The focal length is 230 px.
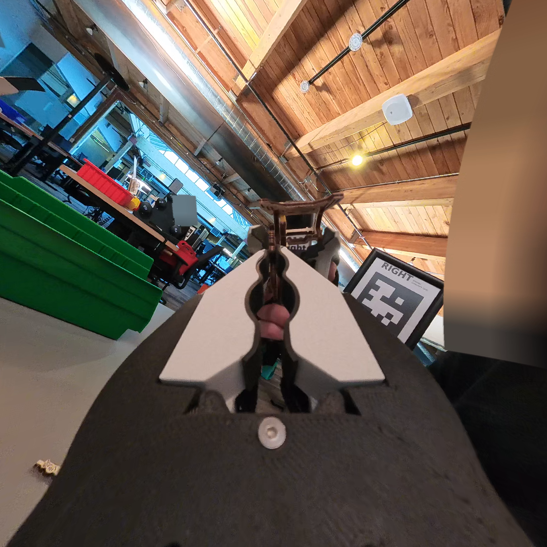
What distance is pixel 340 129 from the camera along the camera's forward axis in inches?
112.99

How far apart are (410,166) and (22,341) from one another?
3939 millimetres

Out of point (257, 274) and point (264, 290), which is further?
point (264, 290)

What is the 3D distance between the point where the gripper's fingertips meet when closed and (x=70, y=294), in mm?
305

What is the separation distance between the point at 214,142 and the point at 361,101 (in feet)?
7.85

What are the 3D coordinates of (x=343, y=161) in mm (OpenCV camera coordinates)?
(1135, -1827, 3741)

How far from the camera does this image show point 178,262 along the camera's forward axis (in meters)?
2.35

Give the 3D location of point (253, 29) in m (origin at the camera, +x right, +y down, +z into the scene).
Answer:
(-0.254, -3.088, 2.901)

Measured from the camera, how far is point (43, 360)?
235mm

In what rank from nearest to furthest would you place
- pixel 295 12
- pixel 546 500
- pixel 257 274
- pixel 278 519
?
1. pixel 278 519
2. pixel 257 274
3. pixel 546 500
4. pixel 295 12

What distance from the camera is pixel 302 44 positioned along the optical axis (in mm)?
2675

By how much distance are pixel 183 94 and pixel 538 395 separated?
4.75 meters

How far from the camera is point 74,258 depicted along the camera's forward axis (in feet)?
0.94

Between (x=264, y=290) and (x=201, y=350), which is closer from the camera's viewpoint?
(x=201, y=350)

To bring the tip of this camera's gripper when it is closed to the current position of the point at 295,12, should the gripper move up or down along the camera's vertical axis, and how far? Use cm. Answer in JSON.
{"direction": "up", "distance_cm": 239.6}

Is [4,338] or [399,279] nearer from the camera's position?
[4,338]

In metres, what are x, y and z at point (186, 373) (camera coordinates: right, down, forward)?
(-0.025, 0.028, 0.065)

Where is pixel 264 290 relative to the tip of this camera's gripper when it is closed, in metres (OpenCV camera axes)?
(-0.008, 0.030, 0.052)

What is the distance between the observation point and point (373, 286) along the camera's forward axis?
2.390 ft

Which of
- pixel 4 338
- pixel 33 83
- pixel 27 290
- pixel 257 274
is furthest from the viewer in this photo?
pixel 33 83

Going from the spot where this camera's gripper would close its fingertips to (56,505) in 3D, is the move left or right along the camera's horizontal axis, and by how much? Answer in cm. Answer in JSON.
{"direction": "left", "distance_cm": 4.1}

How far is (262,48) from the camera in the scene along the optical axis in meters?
2.60

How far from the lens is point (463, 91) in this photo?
6.948 feet

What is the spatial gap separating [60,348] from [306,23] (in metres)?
3.59

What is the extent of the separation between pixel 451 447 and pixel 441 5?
9.858 ft

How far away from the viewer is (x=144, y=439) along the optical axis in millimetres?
48

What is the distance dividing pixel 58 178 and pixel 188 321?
6437mm
